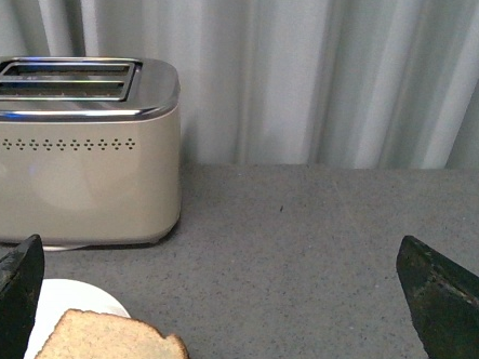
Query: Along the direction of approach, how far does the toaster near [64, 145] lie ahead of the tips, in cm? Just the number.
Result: 29.1
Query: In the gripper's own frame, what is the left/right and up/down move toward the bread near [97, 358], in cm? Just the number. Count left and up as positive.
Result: +7.5, -26.2
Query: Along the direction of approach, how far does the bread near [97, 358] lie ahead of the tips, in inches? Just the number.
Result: 5.8
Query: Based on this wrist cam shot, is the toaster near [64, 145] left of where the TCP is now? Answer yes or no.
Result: Yes.
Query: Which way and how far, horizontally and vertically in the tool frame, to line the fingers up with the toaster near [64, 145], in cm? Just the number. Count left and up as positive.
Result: +11.9, -13.7
